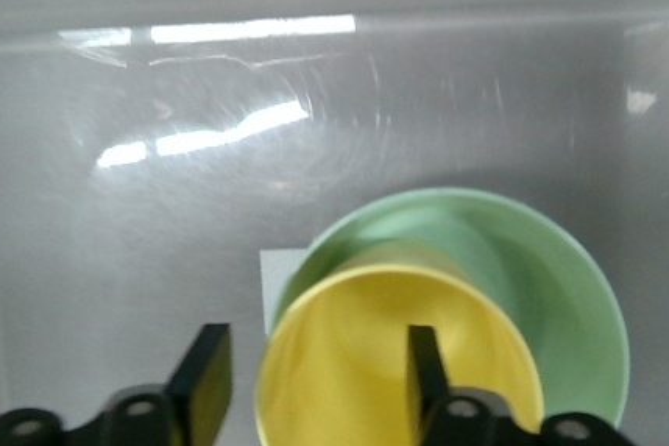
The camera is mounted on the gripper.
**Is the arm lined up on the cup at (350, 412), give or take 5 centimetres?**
yep

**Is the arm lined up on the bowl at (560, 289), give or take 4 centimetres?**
nope

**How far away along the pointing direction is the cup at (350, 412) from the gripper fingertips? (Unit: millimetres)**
approximately 28 millimetres

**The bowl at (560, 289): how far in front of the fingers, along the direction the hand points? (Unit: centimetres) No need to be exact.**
approximately 6 centimetres

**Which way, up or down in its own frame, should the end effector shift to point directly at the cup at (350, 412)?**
down

